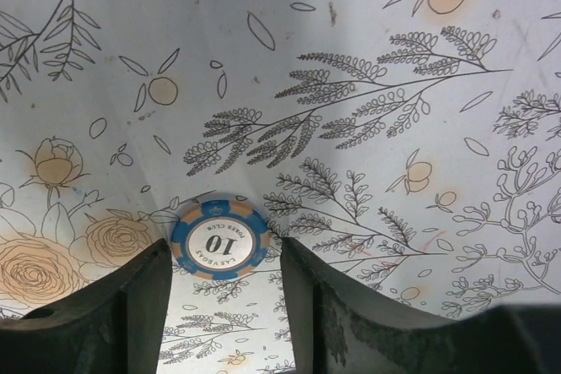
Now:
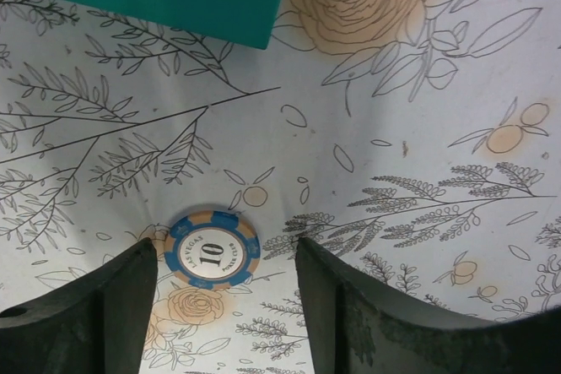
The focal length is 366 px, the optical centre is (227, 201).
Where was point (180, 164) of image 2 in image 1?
[65, 51]
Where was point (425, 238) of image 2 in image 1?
[370, 135]
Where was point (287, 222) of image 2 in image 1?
[207, 124]
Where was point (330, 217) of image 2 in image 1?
[256, 113]
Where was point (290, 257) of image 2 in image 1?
[218, 170]
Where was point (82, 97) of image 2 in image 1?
out of view
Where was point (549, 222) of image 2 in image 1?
[506, 105]
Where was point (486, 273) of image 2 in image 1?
[442, 175]
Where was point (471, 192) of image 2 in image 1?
[416, 69]
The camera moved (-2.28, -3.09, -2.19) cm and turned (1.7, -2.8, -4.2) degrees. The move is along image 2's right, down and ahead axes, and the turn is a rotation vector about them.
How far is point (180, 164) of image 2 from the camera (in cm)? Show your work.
Same point in image 1: (65, 51)
Lens distortion: small
Without the rotation = (65, 51) rotated by (-1.7, 2.8, 4.2) degrees = (98, 56)
Shift in y = 56 - 164 = -108 px
Pixels from centre = 56 - 201 = -145 px
Depth = (focal length * move down - pixels from centre * move ahead) / shift = (366 * (-3.09) - (-145) * (-2.19)) / (-108) = (-1130.94 - 317.55) / (-108) = -1448.49 / (-108) = 13.4 cm
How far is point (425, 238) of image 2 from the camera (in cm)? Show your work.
Same point in image 1: (370, 135)
Lens distortion: small
Without the rotation = (370, 135) rotated by (-1.7, 2.8, 4.2) degrees = (394, 156)
Shift in y = 156 - 238 = -82 px
Pixels from centre = 156 - 201 = -45 px
Depth = (focal length * move down - pixels from centre * move ahead) / shift = (366 * (-3.09) - (-45) * (-2.19)) / (-82) = (-1130.94 - 98.55) / (-82) = -1229.49 / (-82) = 15.0 cm
